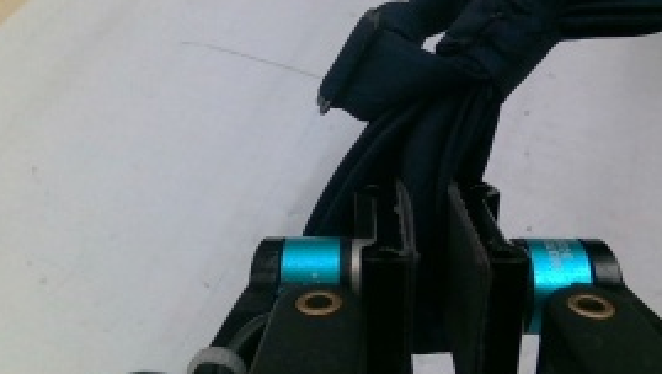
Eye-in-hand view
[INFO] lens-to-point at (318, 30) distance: 31cm.
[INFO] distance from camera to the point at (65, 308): 23cm.
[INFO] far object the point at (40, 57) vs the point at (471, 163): The point at (40, 57).
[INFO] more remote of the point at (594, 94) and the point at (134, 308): The point at (594, 94).
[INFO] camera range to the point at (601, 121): 27cm.
